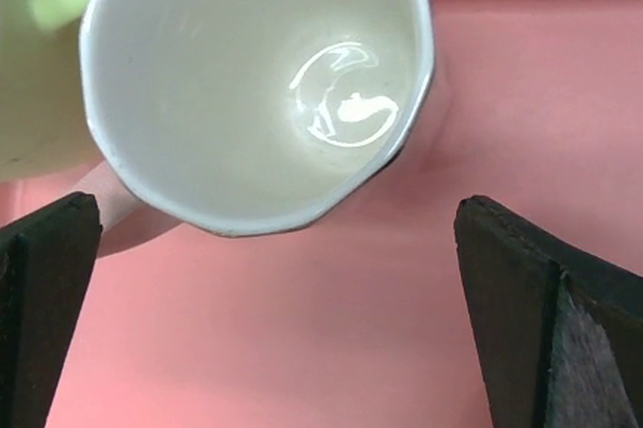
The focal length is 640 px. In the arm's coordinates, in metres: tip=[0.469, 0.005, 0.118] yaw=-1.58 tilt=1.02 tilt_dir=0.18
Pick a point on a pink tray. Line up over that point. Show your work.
Pink tray: pixel (271, 362)
Where the gripper would land: (272, 208)
Offset right in the image ≈ -0.036 m
Offset up in the image ≈ -0.059 m
Image right, in the arm's axes = (cos(yaw), sin(yaw)) = (cos(-1.58), sin(-1.58)) = (-0.009, -1.000)
Image up, in the arm's axes = (-sin(yaw), cos(yaw)) = (1.000, -0.009)
Move = offset right × image right + offset up × image up = -0.036 × (-0.009, -1.000) + (-0.059) × (1.000, -0.009) = (-0.059, 0.037) m
Goal = tip + move = (0.469, 0.005) + (-0.059, 0.037) = (0.410, 0.042) m
Length of the move = √((-0.059)² + 0.037²) = 0.070 m
Already lined up (within 0.02 m)? 0.070 ≥ 0.02, so no
